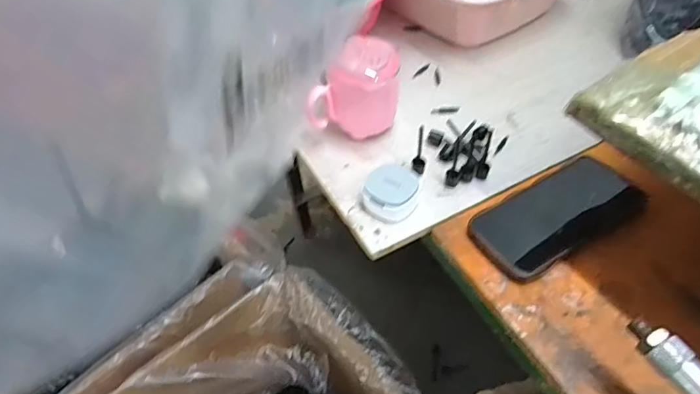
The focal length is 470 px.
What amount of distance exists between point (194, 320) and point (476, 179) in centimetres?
49.3

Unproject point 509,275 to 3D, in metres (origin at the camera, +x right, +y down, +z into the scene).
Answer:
(0.142, 0.070, 0.422)

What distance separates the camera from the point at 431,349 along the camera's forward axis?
1104 millimetres

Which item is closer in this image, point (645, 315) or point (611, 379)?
point (611, 379)

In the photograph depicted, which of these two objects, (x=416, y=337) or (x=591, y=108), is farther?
(x=416, y=337)

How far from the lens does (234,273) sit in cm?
77.7

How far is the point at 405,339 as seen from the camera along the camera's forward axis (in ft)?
3.711

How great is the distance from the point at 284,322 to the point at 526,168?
1.471 feet

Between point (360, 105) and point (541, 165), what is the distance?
0.205 m

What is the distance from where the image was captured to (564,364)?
1.221 feet

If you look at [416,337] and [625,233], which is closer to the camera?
[625,233]

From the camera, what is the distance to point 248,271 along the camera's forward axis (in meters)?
0.798

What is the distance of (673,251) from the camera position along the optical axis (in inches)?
17.22

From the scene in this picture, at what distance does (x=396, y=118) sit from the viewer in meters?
0.572

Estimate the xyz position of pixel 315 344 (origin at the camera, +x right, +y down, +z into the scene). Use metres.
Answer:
(-0.058, 0.250, 0.800)

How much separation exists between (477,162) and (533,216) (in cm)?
8.5

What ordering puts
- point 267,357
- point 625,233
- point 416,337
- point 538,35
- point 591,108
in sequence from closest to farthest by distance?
point 591,108 < point 625,233 < point 538,35 < point 267,357 < point 416,337

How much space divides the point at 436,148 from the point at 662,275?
0.247 meters

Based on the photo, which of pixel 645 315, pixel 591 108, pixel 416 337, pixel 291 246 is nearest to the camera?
pixel 591 108

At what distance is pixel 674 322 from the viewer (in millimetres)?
401

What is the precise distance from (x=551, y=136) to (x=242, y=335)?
0.540 meters

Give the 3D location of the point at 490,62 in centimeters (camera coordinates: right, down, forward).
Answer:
(19.4, -18.6, 65.2)

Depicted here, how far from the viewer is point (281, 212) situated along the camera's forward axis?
54.78 inches
